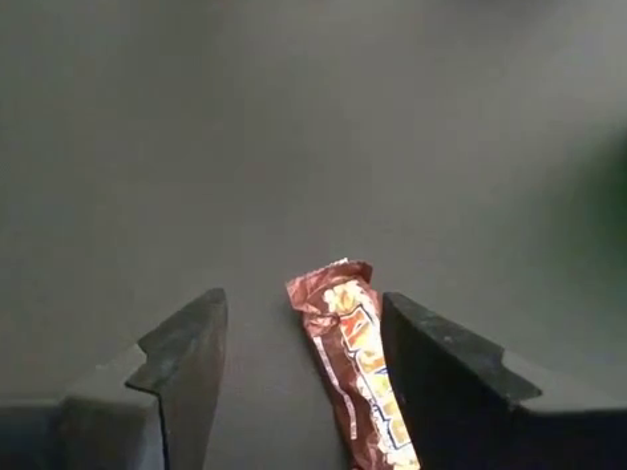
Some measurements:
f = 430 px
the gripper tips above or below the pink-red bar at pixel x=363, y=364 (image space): above
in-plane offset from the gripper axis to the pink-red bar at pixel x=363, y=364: right by 2.7 cm and down by 5.5 cm
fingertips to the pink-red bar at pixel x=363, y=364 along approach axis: 4.9 cm
